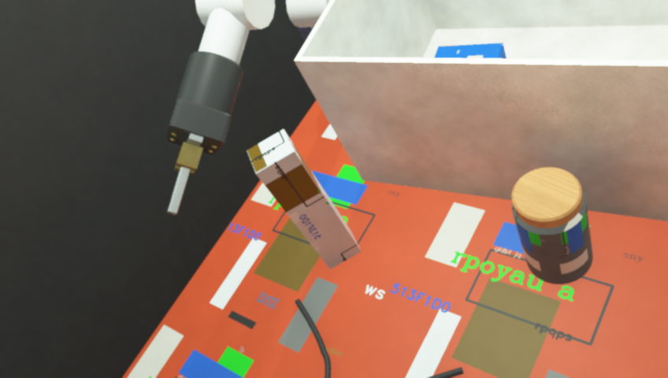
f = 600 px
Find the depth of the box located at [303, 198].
around 651 mm

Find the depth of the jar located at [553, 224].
around 541 mm

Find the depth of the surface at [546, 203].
around 547 mm

